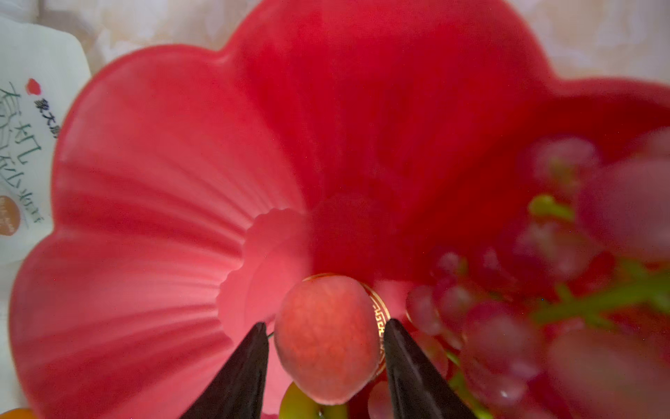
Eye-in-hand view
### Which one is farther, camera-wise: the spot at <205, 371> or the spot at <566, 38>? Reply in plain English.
The spot at <205, 371> is more distant.

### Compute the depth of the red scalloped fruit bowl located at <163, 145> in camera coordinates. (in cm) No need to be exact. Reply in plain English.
It's roughly 9 cm from the lens.

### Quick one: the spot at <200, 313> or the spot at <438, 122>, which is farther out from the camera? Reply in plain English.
The spot at <200, 313> is further away.

